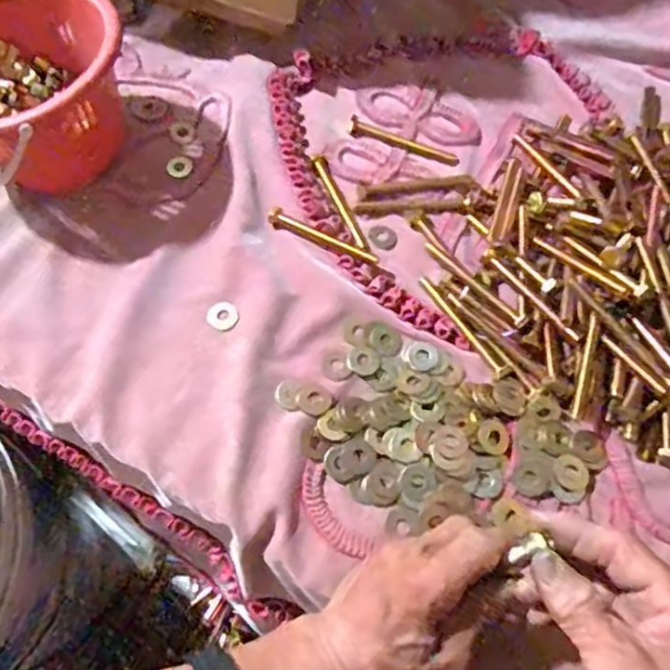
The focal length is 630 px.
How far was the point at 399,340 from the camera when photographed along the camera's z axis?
0.508 m

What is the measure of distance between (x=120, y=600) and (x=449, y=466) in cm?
56.9

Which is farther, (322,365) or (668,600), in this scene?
(322,365)

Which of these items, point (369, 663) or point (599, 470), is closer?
point (369, 663)

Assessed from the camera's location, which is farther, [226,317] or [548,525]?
[226,317]

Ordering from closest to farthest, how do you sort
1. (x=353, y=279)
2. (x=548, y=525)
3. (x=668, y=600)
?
1. (x=668, y=600)
2. (x=548, y=525)
3. (x=353, y=279)

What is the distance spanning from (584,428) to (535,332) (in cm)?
8.0

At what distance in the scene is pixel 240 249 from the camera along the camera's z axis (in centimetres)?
53.3

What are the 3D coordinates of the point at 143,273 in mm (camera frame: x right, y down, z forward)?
(-164, -53, 522)

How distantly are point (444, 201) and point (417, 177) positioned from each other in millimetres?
35

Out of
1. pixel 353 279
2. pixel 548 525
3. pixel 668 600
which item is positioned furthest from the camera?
pixel 353 279

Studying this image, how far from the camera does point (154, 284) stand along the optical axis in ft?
1.695

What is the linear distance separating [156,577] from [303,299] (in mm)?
533

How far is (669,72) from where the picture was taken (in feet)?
2.105

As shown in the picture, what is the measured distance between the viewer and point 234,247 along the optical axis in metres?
0.534

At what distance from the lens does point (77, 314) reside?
1.673 ft

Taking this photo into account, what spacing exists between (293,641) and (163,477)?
0.481 ft

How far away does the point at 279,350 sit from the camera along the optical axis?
0.491 m

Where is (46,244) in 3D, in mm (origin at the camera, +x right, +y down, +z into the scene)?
(-254, -80, 533)

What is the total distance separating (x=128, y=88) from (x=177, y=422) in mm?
352

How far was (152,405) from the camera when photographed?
469 millimetres

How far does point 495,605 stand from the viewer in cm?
38.0

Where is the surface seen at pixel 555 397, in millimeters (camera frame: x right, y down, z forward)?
(166, 47, 493)
